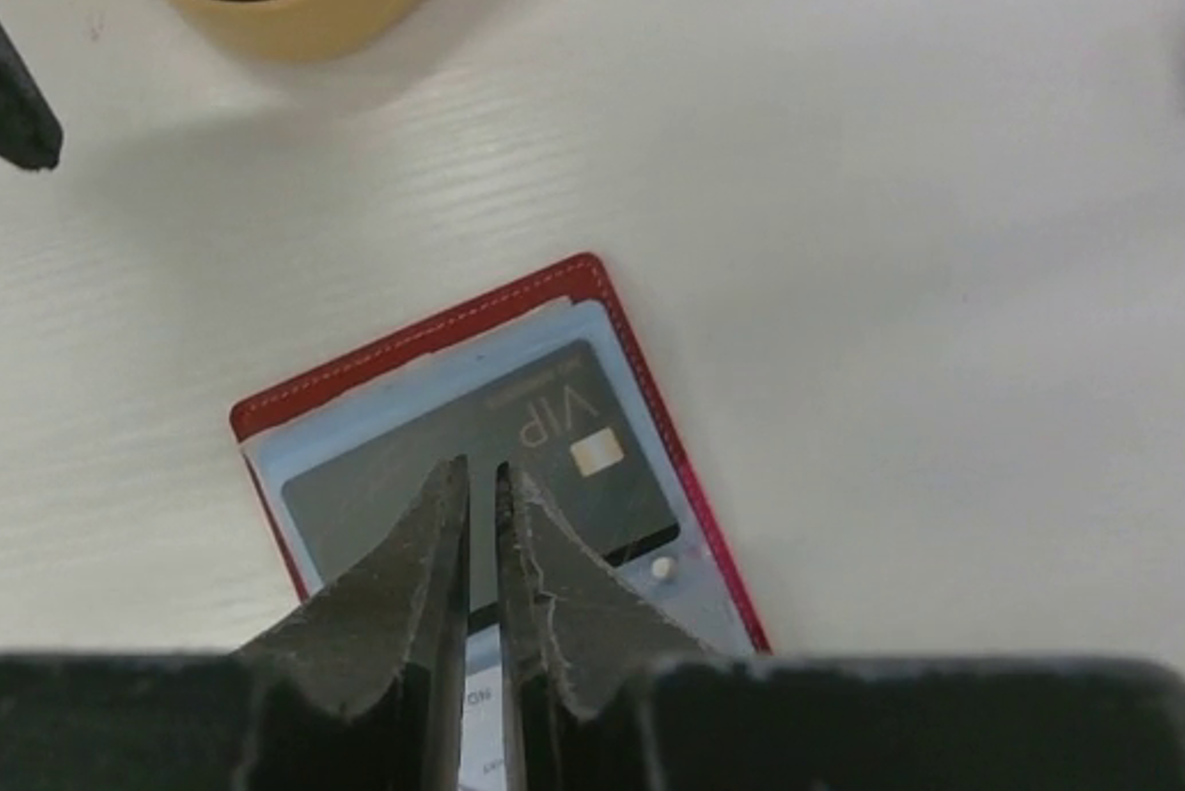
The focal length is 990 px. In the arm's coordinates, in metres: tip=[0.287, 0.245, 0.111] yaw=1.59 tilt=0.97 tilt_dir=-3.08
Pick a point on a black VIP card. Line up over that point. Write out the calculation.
Black VIP card: pixel (546, 420)
Going straight down, the gripper lands at: (509, 463)
Offset right in the image ≈ 0.009 m
Offset up in the image ≈ 0.011 m
Image right, in the arm's axes = (cos(yaw), sin(yaw)) = (cos(1.59), sin(1.59)) = (-0.019, 1.000)
Image up, in the arm's axes = (-sin(yaw), cos(yaw)) = (-1.000, -0.019)
Move = offset right · image right + offset up · image up = 0.009 · (-0.019, 1.000) + 0.011 · (-1.000, -0.019) = (-0.011, 0.009) m
Goal = tip + move = (0.287, 0.245) + (-0.011, 0.009) = (0.276, 0.254) m
Distance to move = √((-0.011)² + 0.009²) = 0.014 m
Lined up before moving (within 0.02 m)? 0.014 < 0.02, so yes
